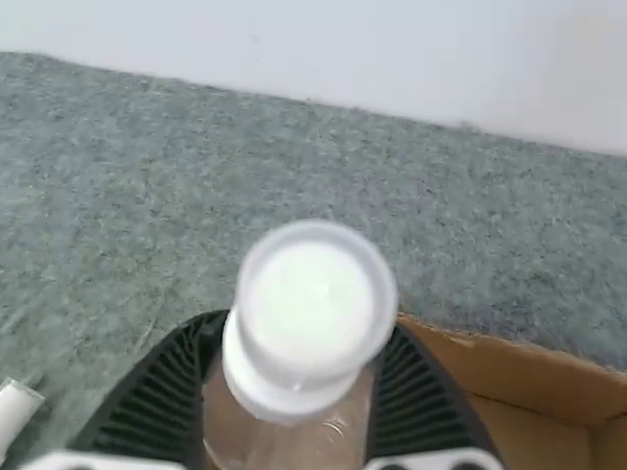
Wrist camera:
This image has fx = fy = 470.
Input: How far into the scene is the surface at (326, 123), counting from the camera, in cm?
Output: 43.5 cm
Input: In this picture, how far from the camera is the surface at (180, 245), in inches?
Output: 14.1 in
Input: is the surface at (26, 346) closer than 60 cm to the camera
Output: yes
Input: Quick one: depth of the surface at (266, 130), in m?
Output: 0.431 m
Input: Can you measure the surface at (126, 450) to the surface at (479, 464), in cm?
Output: 5.9 cm
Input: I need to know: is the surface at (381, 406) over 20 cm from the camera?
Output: no
